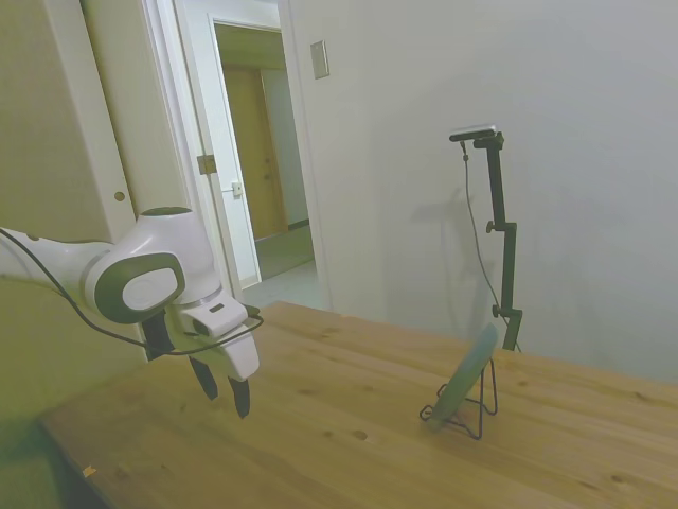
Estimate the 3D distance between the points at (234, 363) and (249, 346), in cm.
3.2
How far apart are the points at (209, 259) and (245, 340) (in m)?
0.130
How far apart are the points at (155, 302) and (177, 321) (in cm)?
8.6
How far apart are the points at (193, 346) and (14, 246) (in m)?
0.277
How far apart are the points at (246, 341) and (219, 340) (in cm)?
3.9
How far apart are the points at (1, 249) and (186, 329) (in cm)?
24.0
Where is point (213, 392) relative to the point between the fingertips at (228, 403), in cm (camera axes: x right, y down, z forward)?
-3.2, -1.1, 2.3
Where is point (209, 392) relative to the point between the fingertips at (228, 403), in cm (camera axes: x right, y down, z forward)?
-3.8, -1.3, 1.6
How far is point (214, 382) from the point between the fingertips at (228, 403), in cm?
4.7
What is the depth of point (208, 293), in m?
0.605
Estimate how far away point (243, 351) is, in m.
0.598
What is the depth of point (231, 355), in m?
0.585
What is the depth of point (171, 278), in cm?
54.3
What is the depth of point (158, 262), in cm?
53.1
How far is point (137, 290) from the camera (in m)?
0.513
